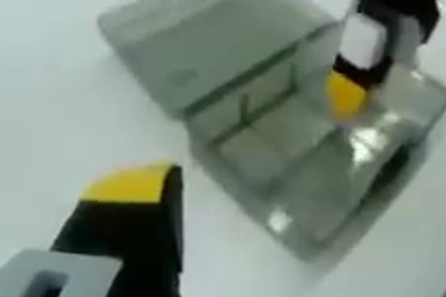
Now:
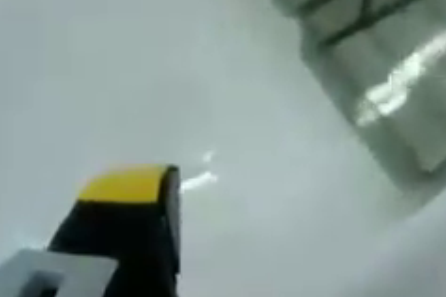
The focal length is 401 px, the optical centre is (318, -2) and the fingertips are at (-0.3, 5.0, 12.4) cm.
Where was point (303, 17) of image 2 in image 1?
[189, 120]
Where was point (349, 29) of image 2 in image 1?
[233, 128]
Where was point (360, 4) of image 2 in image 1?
[239, 105]
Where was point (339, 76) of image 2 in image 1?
[229, 169]
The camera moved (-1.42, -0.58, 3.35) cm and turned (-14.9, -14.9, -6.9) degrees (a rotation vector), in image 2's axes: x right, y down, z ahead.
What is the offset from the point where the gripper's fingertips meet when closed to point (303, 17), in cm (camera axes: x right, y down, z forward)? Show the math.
Same point in image 1: (189, 120)
Lens distortion: too large to triangulate
Depth by eye ≈ 22.2 cm
Right of the camera = (x - centre x) · depth / focal length = (303 - 318) · 22.2 / 401 = -0.8 cm
Down from the camera = (y - centre y) · depth / focal length = (17 - (-2)) · 22.2 / 401 = 1.1 cm
From the fingertips = (right, down, depth) - fingertips = (-0.8, 1.1, 22.2) - (-0.3, 5.0, 12.4) = (-0.5, -3.9, 9.8) cm
If I closed now, would that point be between the fingertips? no
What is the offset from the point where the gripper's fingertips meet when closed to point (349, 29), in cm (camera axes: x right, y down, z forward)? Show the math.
Same point in image 1: (233, 128)
Lens distortion: too large to triangulate
Depth by eye ≈ 26.3 cm
Right of the camera = (x - centre x) · depth / focal length = (349 - 318) · 26.3 / 401 = 2.0 cm
Down from the camera = (y - centre y) · depth / focal length = (29 - (-2)) · 26.3 / 401 = 2.0 cm
From the fingertips = (right, down, depth) - fingertips = (2.0, 2.0, 26.3) - (-0.3, 5.0, 12.4) = (2.3, -3.0, 13.9) cm
If I closed now, would that point be between the fingertips? no
